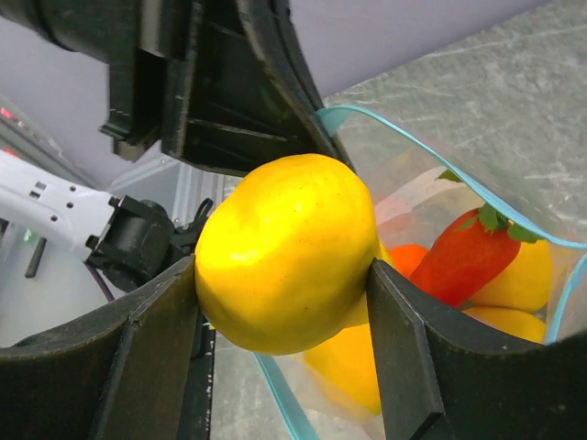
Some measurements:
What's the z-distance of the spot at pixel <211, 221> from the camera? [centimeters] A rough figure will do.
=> 14 cm
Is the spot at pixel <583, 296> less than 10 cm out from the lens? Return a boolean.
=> False
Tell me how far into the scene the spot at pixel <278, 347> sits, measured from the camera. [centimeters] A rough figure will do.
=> 13 cm
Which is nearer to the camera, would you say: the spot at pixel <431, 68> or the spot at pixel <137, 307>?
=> The spot at pixel <137, 307>
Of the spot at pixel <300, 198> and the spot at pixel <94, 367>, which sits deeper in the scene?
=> The spot at pixel <300, 198>
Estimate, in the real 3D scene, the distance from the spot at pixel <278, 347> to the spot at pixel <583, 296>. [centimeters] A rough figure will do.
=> 31 cm
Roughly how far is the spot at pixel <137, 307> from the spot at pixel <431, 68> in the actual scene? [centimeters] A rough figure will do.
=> 56 cm
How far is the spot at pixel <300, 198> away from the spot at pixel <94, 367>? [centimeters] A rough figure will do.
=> 7 cm
